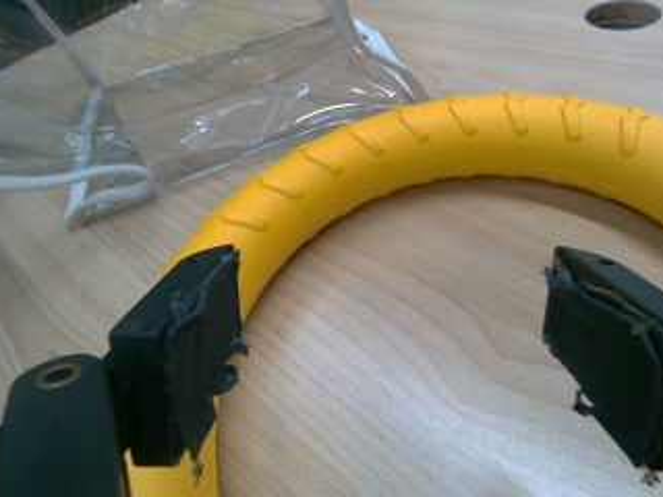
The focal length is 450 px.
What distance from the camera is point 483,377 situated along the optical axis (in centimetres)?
17.0

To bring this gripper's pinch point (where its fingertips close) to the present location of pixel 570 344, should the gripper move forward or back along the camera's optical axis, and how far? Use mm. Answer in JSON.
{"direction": "back", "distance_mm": 24}

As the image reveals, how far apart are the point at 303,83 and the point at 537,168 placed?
20.6 cm

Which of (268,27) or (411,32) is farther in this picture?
(268,27)

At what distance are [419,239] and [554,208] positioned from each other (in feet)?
0.22

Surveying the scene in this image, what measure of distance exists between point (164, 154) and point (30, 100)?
0.713ft

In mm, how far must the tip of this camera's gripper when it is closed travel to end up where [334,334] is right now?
91

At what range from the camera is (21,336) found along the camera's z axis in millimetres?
241

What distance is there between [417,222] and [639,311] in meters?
0.16

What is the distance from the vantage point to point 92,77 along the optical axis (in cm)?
44.6

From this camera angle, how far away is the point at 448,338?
184 mm

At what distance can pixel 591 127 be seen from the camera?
19.8cm

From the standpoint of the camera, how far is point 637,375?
0.229ft

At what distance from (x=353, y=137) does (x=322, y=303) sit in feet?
0.27

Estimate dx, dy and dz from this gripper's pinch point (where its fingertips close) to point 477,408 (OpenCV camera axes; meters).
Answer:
(0.040, 0.051, 0.052)

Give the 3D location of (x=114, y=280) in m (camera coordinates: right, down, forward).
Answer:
(-0.119, 0.018, 0.253)

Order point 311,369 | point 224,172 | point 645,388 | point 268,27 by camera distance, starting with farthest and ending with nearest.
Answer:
point 268,27
point 224,172
point 311,369
point 645,388

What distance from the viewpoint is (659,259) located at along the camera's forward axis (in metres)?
0.18

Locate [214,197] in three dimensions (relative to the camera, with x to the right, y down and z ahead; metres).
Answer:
(-0.072, -0.031, 0.282)

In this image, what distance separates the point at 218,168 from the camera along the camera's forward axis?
302 mm

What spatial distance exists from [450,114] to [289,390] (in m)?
0.15

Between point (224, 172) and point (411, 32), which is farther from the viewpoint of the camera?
point (411, 32)

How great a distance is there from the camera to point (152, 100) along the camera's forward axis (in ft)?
1.27

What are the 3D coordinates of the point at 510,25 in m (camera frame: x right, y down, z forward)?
(0.140, -0.173, 0.342)

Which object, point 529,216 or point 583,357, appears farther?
point 529,216

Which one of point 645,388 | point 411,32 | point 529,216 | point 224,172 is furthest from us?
point 411,32

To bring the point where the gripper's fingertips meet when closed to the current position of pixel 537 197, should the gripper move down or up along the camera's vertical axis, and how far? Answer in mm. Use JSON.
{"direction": "up", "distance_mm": 34}
